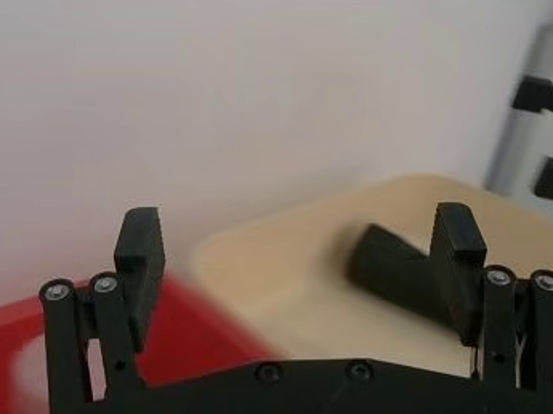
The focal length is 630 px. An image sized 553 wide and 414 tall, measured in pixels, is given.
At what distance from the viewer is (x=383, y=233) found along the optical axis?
0.605 m

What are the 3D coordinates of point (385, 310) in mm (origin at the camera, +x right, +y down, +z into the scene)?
(106, 100, 619)

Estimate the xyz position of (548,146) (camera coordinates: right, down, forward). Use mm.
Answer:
(373, -82, 856)

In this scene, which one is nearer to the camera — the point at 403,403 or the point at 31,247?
the point at 403,403

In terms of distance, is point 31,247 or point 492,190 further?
point 492,190

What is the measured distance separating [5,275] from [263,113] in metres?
0.230

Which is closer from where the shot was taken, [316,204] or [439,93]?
[316,204]

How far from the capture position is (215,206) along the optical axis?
0.516 meters

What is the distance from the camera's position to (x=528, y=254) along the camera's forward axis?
24.37 inches

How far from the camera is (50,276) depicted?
41.6cm

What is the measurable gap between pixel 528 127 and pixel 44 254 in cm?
69.3

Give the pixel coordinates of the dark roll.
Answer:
[387, 263]

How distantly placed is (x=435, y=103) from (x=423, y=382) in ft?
2.017

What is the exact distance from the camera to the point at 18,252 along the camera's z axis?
38.9cm

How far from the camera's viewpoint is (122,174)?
16.88 inches

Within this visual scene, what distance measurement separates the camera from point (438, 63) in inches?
26.17

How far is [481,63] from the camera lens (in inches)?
28.86

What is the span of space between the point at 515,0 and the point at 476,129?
0.165m
